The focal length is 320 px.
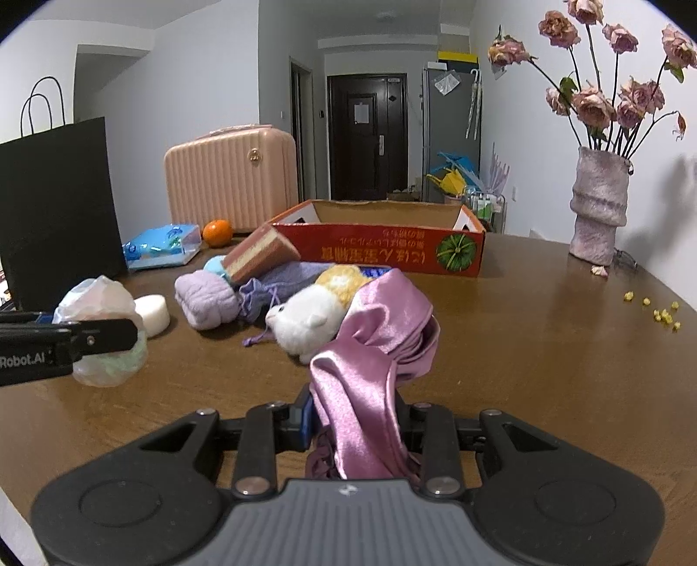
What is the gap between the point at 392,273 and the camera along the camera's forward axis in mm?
152

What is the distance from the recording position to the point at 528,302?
0.38 m

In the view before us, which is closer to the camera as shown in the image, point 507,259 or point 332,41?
point 507,259

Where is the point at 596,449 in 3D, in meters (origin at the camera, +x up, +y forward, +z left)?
(-0.102, 0.175, -0.186)

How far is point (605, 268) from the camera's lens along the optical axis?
51.0 cm

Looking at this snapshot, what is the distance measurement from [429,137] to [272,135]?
2623 millimetres

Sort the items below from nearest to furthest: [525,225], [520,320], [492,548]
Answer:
[492,548], [520,320], [525,225]

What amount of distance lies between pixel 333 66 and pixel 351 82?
0.38 metres

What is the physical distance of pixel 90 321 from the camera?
12.7cm

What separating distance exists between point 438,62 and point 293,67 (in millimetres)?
1679

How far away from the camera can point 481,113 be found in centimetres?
242.5

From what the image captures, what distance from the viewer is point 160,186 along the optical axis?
2.86 metres

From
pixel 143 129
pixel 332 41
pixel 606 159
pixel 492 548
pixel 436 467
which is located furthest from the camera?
pixel 332 41

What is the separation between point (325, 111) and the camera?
4151 mm

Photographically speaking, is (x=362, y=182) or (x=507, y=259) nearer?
(x=507, y=259)

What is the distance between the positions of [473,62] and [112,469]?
11.542 feet

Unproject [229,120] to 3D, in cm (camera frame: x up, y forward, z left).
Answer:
(178.5, 245.5, 110.9)

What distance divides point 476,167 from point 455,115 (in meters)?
0.55

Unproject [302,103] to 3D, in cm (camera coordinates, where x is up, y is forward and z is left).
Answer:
(270.9, 349.8, 60.0)

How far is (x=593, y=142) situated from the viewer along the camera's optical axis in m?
0.43

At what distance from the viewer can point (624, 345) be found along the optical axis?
0.28 meters

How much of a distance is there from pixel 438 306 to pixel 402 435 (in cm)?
30.0
